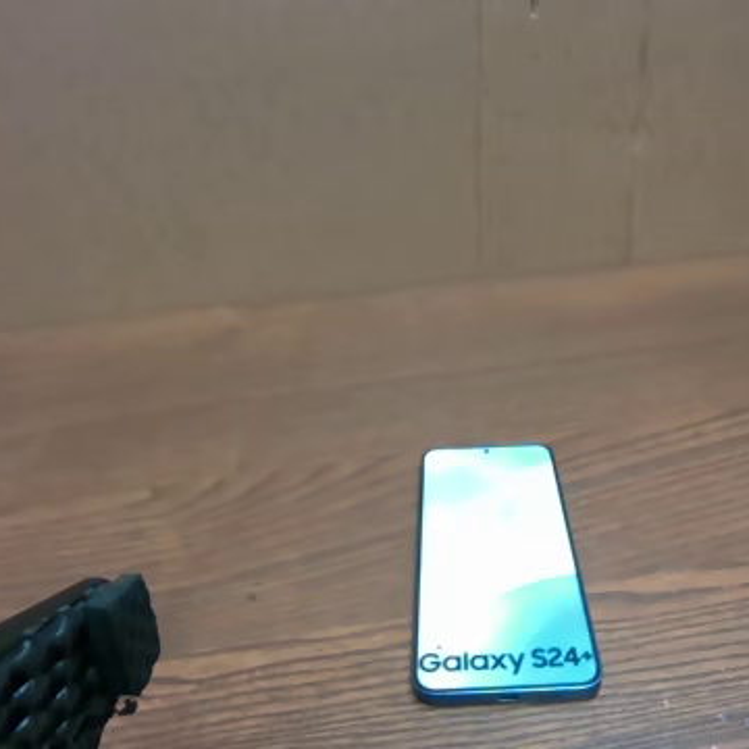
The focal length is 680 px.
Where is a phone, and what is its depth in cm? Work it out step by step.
Pixel: (504, 631)
Endpoints: (419, 576), (577, 571)
Size in the image = sqrt((577 - 419)^2 + (576 - 571)^2) = 158 px
Physical size ≈ 7.3 cm
Depth = focal length * physical size / size in the image = 680 * 7.3 / 158 = 31.4 cm
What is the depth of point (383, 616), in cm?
30.5
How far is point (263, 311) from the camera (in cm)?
59.4
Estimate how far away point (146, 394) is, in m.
0.477
